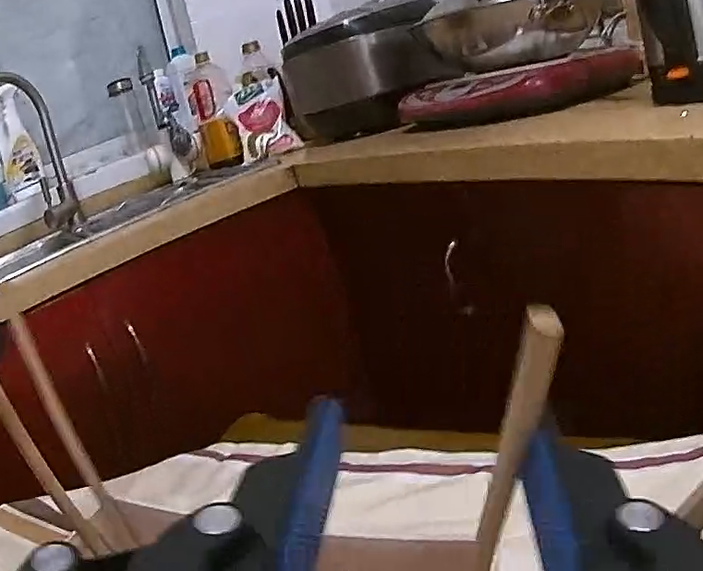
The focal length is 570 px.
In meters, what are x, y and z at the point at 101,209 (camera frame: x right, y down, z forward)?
(-0.603, -0.175, 1.255)

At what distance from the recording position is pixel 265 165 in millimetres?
1018

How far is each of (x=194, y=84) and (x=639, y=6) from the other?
992mm

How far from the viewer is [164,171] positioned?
1.283m

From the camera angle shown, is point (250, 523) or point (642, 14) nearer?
point (250, 523)

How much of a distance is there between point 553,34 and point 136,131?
1.062 meters

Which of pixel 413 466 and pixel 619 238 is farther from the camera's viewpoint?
pixel 619 238

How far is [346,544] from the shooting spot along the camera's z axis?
190 mm

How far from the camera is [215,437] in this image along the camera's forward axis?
886 millimetres

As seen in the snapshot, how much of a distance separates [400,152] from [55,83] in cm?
114.4

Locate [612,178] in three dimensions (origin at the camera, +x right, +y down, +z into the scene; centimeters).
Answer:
(23.2, -9.6, 46.5)

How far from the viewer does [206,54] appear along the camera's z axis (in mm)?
1205

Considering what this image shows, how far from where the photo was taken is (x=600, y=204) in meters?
0.494

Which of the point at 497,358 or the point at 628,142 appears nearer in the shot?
the point at 628,142

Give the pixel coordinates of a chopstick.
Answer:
[512,460]

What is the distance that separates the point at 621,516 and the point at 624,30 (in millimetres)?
965

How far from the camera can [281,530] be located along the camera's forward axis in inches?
3.29

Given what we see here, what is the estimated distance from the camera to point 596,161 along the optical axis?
472 millimetres
